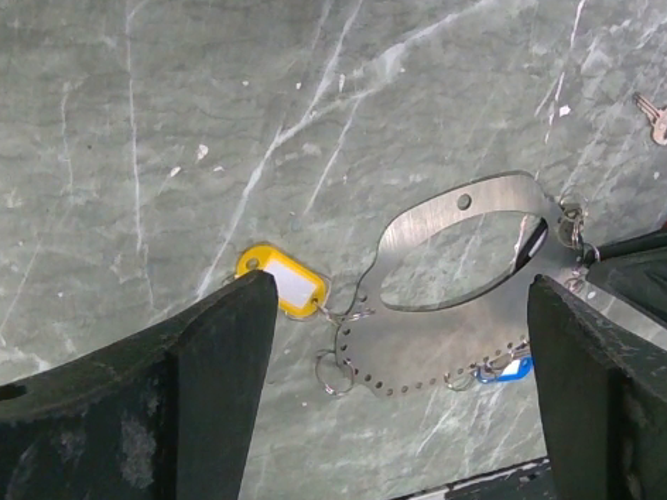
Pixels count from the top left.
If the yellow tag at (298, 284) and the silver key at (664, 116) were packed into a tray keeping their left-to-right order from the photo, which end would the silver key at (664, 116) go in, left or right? right
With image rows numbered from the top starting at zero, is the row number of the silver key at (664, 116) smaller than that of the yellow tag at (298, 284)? yes
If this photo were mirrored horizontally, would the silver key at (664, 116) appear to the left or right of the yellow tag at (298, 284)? left
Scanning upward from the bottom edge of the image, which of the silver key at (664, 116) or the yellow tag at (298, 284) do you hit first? the yellow tag
